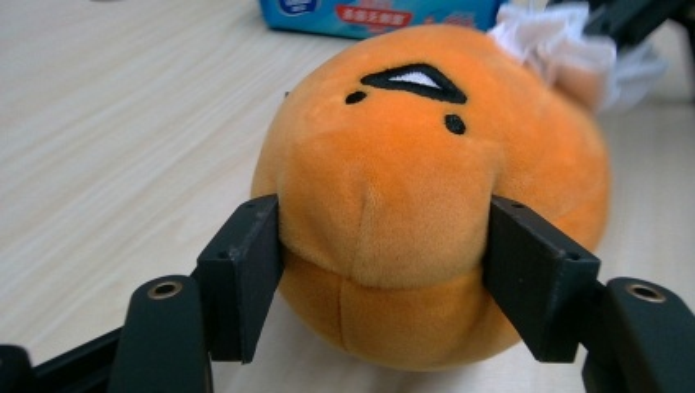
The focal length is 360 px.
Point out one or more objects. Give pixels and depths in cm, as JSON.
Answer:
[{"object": "toy", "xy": [426, 189], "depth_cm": 7.6}, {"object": "bunched wipe", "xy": [556, 45], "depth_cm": 12.3}]

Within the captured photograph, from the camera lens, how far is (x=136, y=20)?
1.026 ft

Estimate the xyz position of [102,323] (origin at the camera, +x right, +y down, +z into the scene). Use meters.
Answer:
(-0.101, 0.052, 0.146)

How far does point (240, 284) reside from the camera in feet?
0.217

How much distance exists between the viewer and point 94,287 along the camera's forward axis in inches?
6.12

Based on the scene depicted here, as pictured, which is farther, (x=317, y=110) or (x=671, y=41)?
(x=671, y=41)

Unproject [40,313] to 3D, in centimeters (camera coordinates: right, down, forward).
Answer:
(-12.8, 4.9, 14.7)

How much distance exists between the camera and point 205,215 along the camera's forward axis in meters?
0.183

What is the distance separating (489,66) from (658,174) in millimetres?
197

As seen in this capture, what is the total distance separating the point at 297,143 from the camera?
0.084 meters

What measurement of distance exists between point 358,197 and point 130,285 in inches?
5.26

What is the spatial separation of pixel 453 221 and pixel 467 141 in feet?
0.062

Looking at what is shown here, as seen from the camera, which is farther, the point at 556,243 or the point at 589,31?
the point at 589,31

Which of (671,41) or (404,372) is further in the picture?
(671,41)

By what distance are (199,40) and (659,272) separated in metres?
0.346

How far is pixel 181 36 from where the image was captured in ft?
0.978

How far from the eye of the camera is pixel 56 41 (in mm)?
285

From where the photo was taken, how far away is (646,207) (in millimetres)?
199
